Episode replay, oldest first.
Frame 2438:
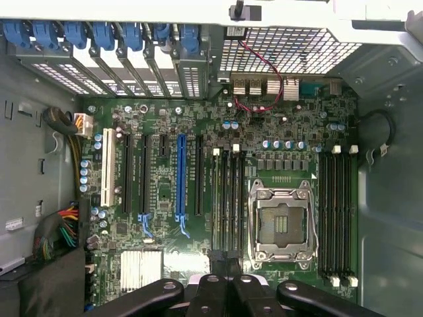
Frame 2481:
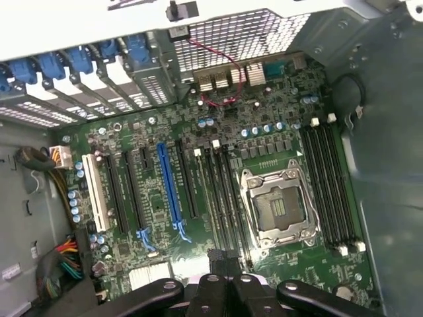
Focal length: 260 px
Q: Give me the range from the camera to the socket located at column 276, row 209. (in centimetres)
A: 29.8 cm
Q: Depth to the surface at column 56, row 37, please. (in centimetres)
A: 15.0 cm
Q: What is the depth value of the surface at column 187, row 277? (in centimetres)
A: 29.5 cm
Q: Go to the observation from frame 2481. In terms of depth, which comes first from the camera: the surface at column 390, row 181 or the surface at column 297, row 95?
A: the surface at column 390, row 181
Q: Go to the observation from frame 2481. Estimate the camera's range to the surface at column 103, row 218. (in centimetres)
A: 28.1 cm
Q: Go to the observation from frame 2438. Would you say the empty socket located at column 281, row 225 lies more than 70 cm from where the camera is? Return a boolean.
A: false
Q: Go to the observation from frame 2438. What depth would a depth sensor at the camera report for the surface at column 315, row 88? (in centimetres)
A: 30.2 cm
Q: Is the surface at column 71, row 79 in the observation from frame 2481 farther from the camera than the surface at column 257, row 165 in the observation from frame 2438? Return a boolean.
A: false
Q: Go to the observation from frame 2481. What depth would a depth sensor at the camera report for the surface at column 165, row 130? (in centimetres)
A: 30.2 cm
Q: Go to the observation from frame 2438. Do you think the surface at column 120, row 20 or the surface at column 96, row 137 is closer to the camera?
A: the surface at column 120, row 20
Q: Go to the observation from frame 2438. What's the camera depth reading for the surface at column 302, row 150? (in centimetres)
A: 30.5 cm
